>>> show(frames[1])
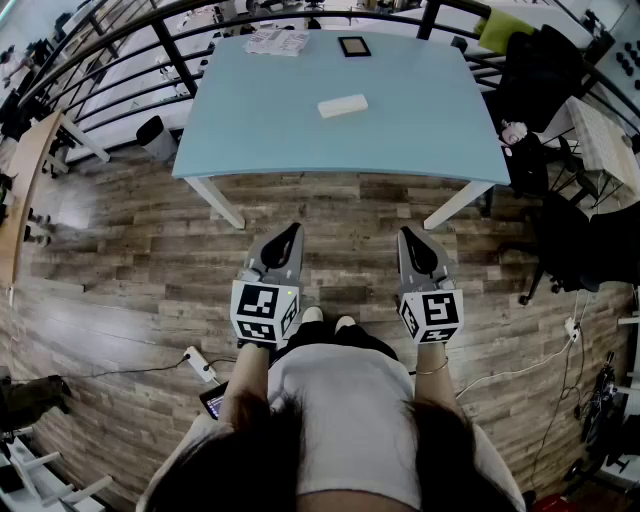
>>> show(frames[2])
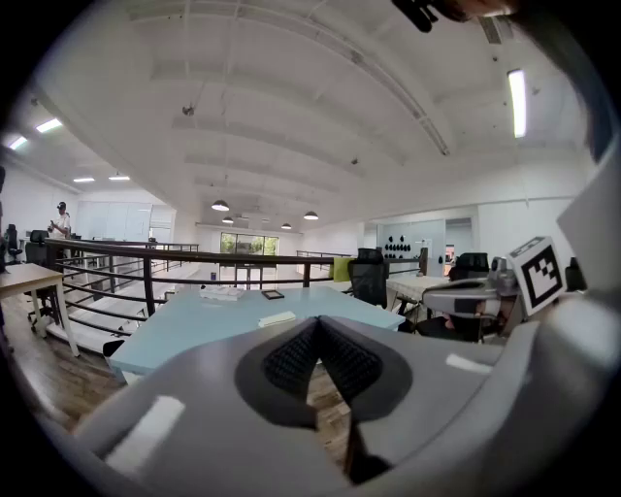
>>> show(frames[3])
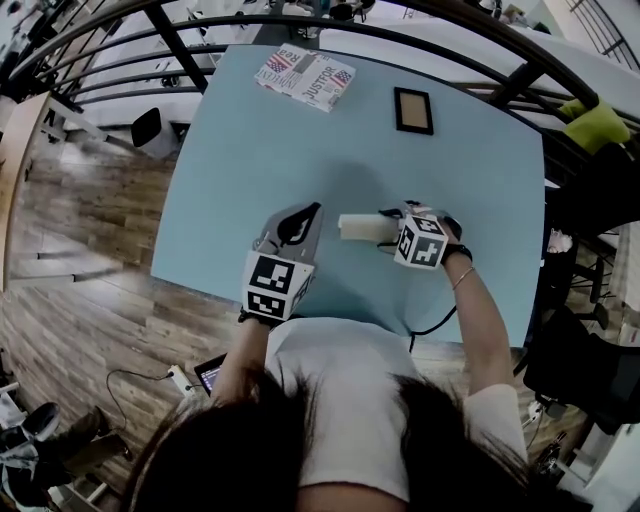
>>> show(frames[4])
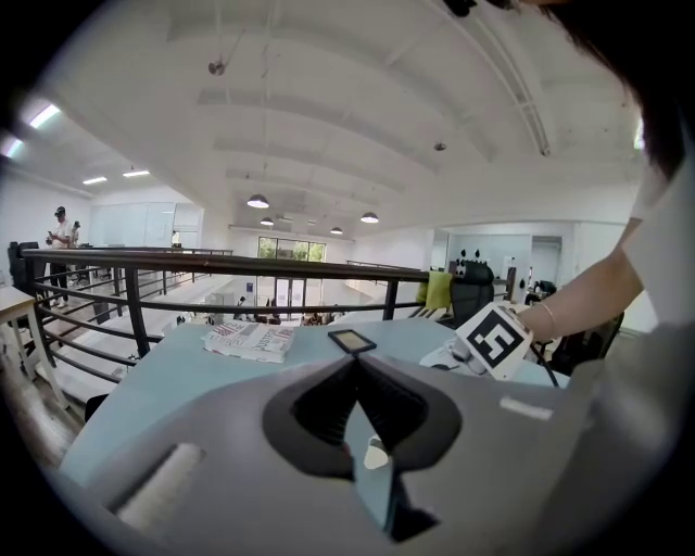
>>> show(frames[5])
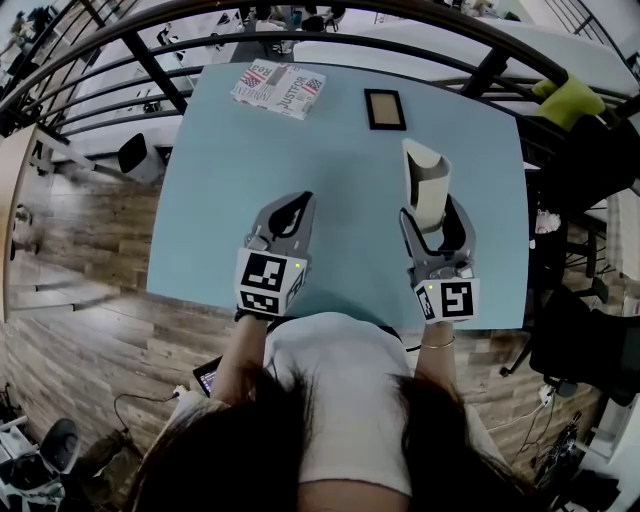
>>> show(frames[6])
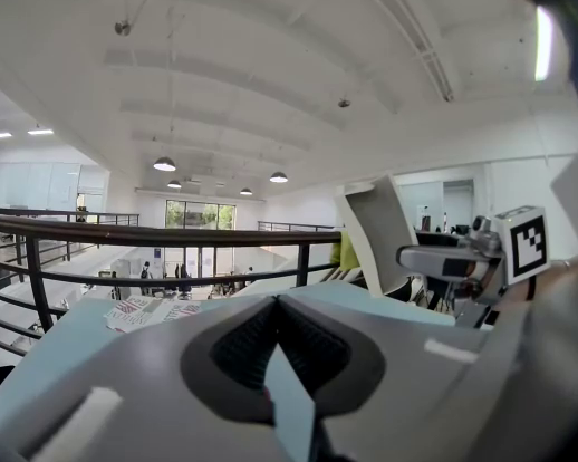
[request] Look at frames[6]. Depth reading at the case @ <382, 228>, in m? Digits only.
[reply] 0.19
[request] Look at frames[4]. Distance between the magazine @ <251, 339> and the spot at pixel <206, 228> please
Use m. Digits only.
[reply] 5.42
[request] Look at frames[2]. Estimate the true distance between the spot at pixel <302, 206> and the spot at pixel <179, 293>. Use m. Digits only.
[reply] 6.40
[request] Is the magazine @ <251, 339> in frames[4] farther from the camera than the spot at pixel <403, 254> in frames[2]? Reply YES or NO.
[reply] NO
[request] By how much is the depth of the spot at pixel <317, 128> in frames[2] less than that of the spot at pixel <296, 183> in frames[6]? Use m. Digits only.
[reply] 3.05
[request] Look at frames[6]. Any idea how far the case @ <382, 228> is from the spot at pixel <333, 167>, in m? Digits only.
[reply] 4.92
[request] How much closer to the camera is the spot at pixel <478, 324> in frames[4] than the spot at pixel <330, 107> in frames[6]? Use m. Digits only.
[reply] 3.06
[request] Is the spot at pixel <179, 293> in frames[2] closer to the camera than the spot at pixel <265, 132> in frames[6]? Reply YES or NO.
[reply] YES
